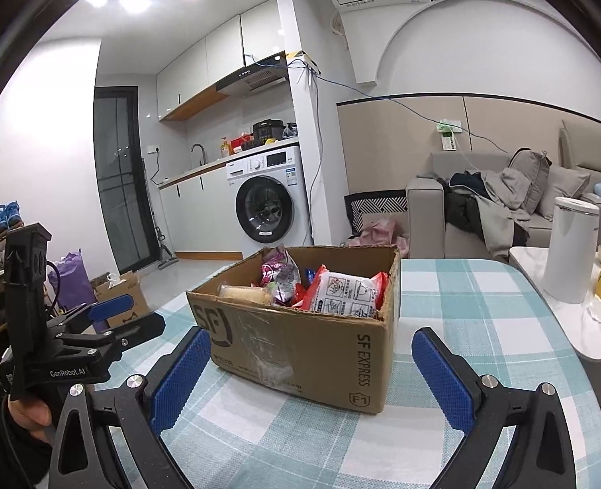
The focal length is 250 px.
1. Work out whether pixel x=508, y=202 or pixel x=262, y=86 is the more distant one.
Pixel x=262, y=86.
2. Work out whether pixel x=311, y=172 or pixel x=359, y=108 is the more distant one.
Pixel x=359, y=108.
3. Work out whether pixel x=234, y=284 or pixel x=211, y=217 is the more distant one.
Pixel x=211, y=217.
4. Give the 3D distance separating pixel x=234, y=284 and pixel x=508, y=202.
158 cm.
